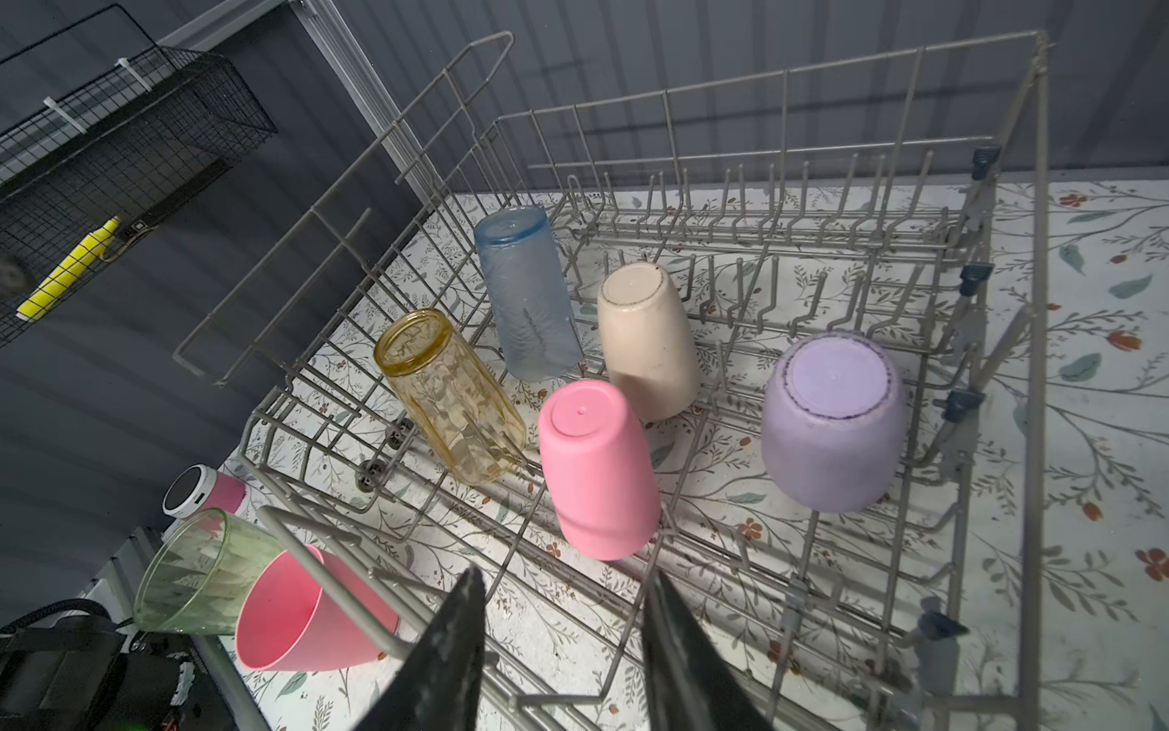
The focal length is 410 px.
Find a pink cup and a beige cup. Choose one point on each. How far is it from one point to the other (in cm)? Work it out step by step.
Pink cup: pixel (594, 448), depth ≈ 24.1 cm
Beige cup: pixel (647, 339), depth ≈ 29.3 cm
Gap in the image plane ≈ 7.5 cm
Depth gap = 29.3 − 24.1 = 5.2 cm
Straight-line distance = √(gap in the image plane² + depth gap²) = √(7.5² + 5.2²) = 9.1 cm
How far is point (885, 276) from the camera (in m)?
0.388
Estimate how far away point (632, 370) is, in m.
0.313
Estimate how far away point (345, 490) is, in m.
0.494
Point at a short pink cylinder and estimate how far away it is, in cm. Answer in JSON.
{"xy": [204, 488], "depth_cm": 51.8}
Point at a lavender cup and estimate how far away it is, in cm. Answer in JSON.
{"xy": [834, 404], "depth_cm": 19.9}
